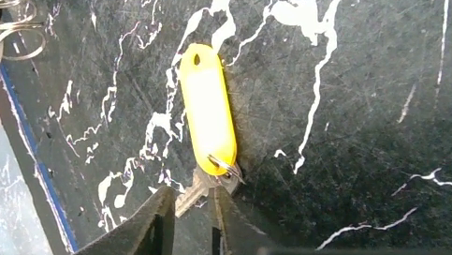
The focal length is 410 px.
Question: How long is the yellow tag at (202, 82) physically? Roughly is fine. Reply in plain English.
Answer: The true length of the yellow tag at (202, 82), not its pixel size, is 49 millimeters.

